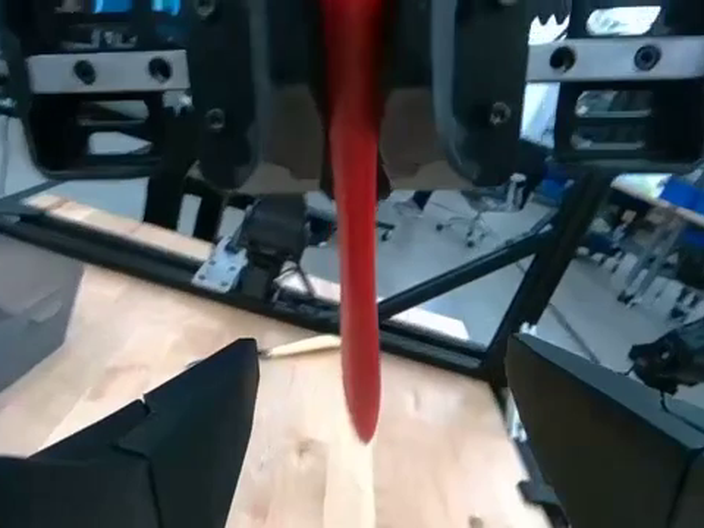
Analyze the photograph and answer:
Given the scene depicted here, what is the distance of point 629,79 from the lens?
0.130m

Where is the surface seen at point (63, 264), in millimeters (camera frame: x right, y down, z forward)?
(-290, 1, 465)

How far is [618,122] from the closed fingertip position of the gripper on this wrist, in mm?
96

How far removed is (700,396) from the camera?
116.86 inches

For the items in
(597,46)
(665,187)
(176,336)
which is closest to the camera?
(597,46)

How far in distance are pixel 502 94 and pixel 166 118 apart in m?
0.093

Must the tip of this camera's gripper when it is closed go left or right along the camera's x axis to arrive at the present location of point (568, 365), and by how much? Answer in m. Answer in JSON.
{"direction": "right", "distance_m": 0.033}

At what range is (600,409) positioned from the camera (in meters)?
0.075

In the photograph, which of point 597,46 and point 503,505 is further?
point 503,505

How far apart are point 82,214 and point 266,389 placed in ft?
1.427

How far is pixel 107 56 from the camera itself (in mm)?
121

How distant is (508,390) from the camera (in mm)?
655

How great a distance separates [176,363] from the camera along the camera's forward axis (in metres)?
0.496

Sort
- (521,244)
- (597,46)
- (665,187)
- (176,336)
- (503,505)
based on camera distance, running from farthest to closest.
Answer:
(665,187) → (521,244) → (176,336) → (503,505) → (597,46)

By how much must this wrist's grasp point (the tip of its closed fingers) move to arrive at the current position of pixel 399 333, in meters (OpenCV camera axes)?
(0.062, 0.080, 0.576)

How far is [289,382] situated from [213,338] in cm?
10.8

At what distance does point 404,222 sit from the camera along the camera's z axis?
4247 mm

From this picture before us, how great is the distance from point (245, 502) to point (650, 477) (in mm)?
372

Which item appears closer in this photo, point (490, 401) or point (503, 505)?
point (503, 505)

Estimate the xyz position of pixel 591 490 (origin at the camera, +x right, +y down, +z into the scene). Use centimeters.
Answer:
(3.9, 3.7, 7.8)

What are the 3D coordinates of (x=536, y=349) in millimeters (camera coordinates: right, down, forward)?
(37, 17, 96)

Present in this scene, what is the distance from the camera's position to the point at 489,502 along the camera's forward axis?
463 mm

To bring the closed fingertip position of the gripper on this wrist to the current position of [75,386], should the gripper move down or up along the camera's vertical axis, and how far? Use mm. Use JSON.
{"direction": "down", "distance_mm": 92}

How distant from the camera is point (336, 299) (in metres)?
0.722

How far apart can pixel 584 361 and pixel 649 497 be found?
1.10 inches

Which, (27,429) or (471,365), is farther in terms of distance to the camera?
(471,365)

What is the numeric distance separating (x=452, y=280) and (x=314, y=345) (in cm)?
19.5
